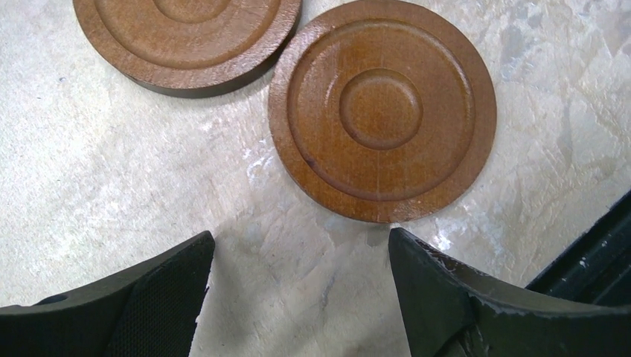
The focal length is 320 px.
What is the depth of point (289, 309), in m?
0.150
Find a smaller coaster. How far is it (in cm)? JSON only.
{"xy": [193, 47], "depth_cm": 15.1}
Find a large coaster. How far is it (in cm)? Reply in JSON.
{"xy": [382, 94], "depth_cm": 15.7}
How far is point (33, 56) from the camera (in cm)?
15.8
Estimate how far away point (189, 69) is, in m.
0.148
